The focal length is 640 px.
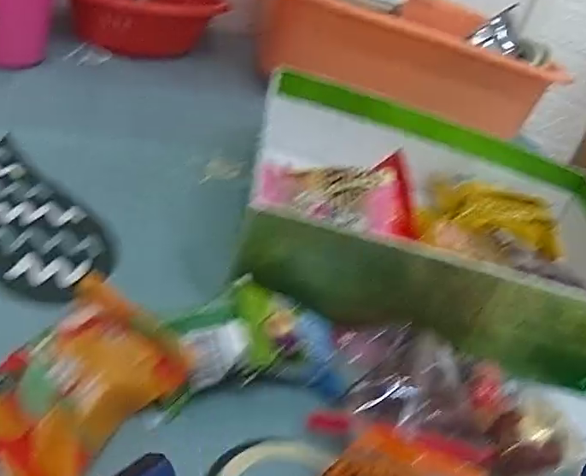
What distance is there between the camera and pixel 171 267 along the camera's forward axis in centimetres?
33.9

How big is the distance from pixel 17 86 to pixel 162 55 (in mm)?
162

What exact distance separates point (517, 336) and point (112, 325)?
20.7 centimetres

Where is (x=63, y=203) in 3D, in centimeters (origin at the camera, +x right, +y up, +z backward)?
(-13.6, 2.2, -35.8)

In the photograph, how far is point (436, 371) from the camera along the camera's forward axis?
27.0cm

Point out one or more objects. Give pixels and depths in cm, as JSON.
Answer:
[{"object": "orange tub", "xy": [398, 44], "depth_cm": 51.5}, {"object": "green box", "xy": [449, 275], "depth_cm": 29.9}]

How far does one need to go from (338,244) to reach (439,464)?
0.110m

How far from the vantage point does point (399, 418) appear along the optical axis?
252 mm

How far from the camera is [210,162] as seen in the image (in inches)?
17.54

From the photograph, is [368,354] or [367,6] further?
[367,6]

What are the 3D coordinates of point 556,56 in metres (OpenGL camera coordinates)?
(0.370, 0.271, -0.833)

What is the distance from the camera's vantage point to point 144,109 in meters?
0.489

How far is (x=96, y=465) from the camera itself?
225 mm

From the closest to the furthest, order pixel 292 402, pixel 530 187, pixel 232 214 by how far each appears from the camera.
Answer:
pixel 292 402 < pixel 232 214 < pixel 530 187

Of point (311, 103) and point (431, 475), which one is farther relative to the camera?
point (311, 103)

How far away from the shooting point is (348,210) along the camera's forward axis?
326 millimetres

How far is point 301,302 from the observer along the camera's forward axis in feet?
1.024

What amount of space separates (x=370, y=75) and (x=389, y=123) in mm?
89
